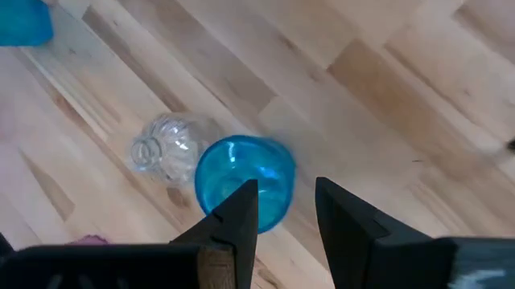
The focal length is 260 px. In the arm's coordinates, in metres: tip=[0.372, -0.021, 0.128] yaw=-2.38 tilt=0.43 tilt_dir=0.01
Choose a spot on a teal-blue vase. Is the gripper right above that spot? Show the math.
Teal-blue vase: pixel (275, 180)
Going straight down, the gripper lands at: (322, 155)
Error right in the picture ≈ -0.022 m
Error up in the picture ≈ -0.010 m
Picture right, in the arm's axes = (cos(yaw), sin(yaw)) = (cos(-2.38), sin(-2.38)) = (-0.724, -0.690)
Picture up, in the arm's axes = (-sin(yaw), cos(yaw)) = (0.690, -0.724)
Move = error right × picture right + error up × picture up = -0.022 × (-0.724, -0.690) + (-0.010) × (0.690, -0.724) = (0.009, 0.022) m
Target = tip + move = (0.372, -0.021) + (0.009, 0.022) = (0.381, 0.001) m
Distance to move = √(0.009² + 0.022²) = 0.024 m
Lined up (within 0.02 m)? 0.024 ≥ 0.02, so no
